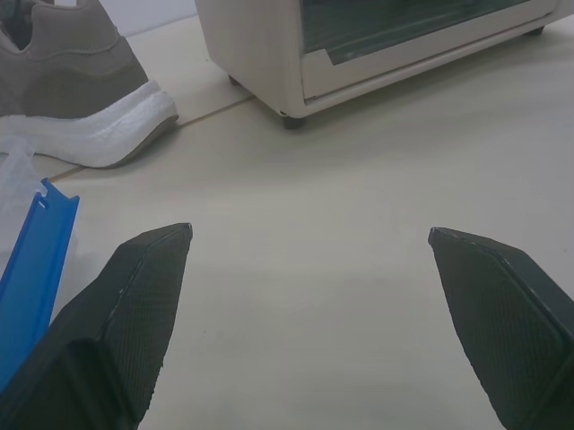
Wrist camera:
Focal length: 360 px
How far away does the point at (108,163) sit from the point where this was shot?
25.8 cm
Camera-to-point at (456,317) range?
8.8 cm
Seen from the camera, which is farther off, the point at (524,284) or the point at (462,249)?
the point at (462,249)
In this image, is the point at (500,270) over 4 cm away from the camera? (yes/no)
yes
